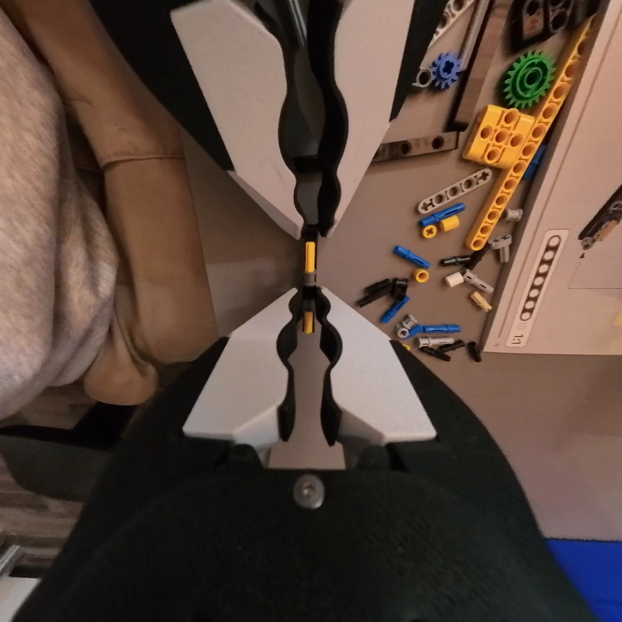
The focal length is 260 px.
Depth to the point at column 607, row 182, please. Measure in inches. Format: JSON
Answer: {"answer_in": 5.4}
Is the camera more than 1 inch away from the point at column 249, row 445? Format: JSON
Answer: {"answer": true}
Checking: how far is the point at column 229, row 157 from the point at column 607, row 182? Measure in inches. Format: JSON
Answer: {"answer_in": 7.5}
